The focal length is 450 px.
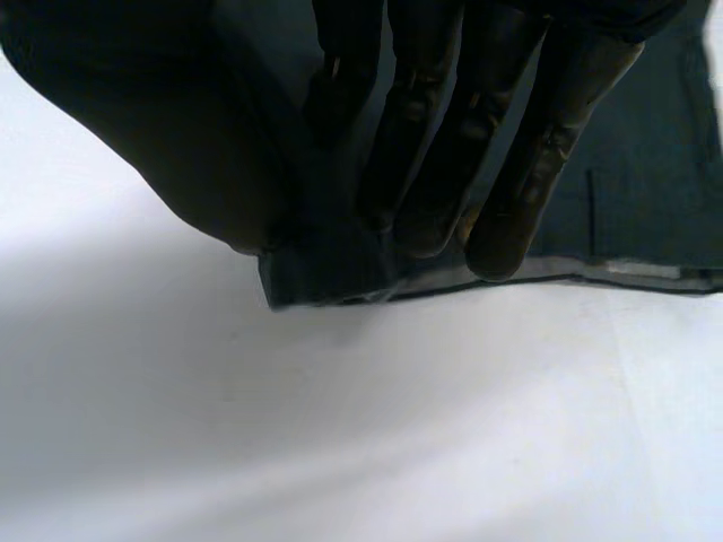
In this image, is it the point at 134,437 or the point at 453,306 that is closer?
the point at 134,437

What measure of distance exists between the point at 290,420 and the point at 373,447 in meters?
0.041

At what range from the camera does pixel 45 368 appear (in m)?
0.178

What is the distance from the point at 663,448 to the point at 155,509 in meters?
0.284

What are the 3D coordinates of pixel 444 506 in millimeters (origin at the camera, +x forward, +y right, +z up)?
(211, 41, -114)

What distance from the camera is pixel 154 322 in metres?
0.189

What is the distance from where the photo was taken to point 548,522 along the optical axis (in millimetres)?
230

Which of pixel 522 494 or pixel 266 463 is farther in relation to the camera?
pixel 522 494

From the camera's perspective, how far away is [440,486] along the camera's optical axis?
212mm

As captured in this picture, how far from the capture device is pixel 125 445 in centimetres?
18.0

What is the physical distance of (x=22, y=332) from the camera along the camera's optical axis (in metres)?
0.179

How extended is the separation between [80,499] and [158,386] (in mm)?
50

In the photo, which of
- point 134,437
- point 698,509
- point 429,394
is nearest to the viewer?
point 134,437

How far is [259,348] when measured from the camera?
19.7 cm

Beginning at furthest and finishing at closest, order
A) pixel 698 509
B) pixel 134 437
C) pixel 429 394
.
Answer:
1. pixel 698 509
2. pixel 429 394
3. pixel 134 437

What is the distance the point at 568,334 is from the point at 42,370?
264 millimetres

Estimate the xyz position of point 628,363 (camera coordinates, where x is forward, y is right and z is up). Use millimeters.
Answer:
(273, 168, -59)

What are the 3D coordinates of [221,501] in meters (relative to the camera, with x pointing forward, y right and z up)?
(0.184, -0.057, -0.098)

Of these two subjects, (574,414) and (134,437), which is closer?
(134,437)

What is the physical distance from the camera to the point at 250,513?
18.6 centimetres

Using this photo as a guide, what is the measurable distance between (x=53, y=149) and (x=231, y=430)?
0.478 feet

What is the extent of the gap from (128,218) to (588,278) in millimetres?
252

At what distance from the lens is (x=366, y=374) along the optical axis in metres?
0.210
